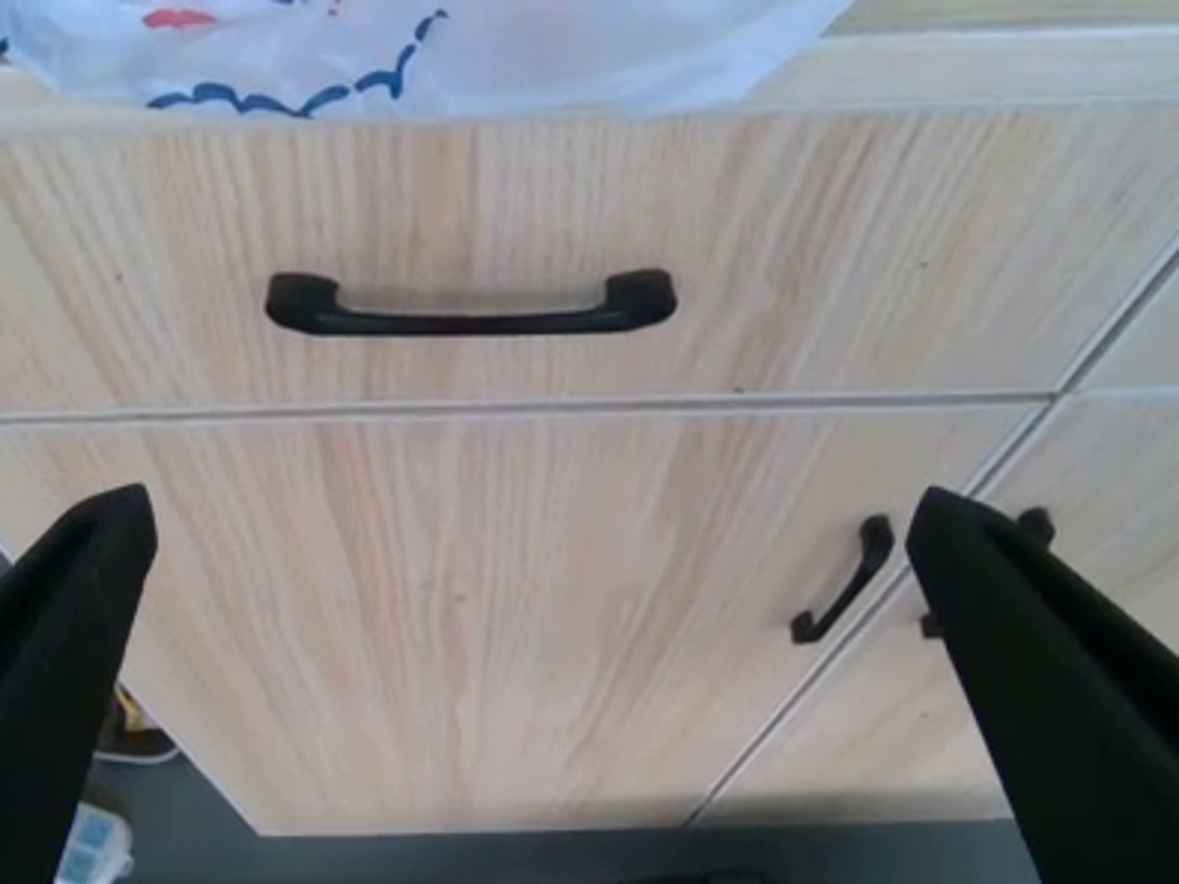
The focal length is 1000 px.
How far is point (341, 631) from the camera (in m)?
0.55
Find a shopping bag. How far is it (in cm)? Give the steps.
Pixel: (380, 46)
Endpoints: (7, 59), (786, 59)
Apparent size = 786 - 7 = 779 px
Physical size: about 16.7 cm
Distance from the camera = focal length * physical size / apparent size = 1000 * 16.7 / 779 = 21.4 cm
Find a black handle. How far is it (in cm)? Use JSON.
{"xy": [470, 324], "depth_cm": 31.2}
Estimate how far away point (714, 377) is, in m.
0.36
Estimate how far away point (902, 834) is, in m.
1.03
